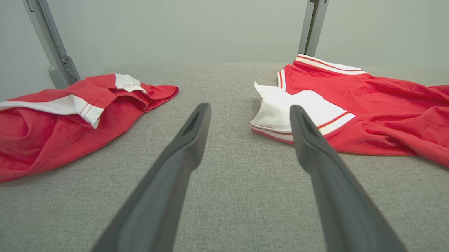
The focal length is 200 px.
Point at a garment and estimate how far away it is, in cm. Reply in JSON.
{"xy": [52, 125], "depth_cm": 21.6}
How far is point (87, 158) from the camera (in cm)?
23.3
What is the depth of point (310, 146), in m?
0.08
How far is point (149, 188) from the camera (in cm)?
6.0
